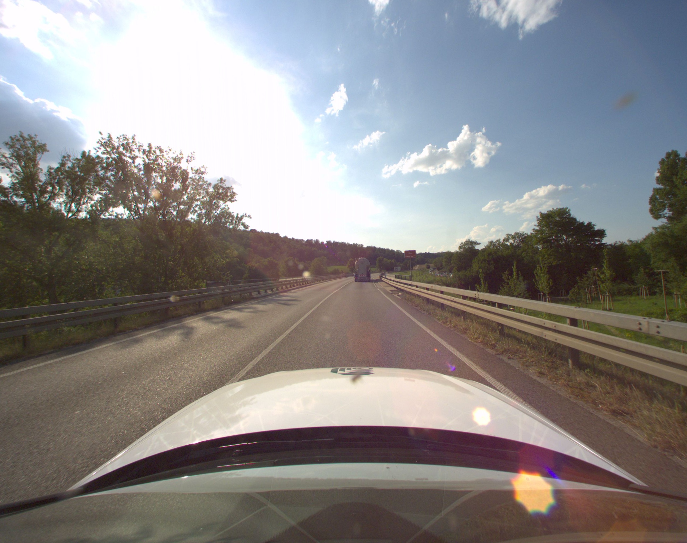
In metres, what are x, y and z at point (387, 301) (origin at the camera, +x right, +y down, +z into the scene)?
(1.94, 1.57, 12.90)

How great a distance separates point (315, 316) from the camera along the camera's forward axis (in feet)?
29.0

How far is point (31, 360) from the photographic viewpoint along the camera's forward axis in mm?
4640

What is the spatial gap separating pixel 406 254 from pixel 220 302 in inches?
555

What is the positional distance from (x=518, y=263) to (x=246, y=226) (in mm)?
44388

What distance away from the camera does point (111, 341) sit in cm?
590

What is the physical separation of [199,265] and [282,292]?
74.4ft

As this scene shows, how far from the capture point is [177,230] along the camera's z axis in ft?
100

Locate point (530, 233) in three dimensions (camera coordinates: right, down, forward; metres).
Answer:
(39.05, -7.70, 55.16)

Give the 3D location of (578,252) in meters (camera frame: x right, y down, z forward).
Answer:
(41.76, -3.18, 46.54)

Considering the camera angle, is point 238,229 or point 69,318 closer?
point 69,318

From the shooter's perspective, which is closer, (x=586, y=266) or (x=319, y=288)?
(x=319, y=288)

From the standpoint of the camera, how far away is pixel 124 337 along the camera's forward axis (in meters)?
6.24

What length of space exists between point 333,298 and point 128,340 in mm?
9830

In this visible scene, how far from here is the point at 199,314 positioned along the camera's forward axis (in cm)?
962

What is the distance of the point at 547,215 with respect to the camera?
52.0 metres

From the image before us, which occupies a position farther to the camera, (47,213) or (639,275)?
(639,275)

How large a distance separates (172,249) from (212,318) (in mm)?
27275

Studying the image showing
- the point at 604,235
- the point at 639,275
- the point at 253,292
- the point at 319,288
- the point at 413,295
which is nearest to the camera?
the point at 413,295

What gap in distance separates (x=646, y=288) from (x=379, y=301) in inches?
1940

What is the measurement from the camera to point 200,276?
103 ft

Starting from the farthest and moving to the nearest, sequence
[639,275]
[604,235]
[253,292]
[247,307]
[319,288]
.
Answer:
[604,235], [639,275], [319,288], [253,292], [247,307]

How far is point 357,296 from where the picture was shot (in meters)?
16.1
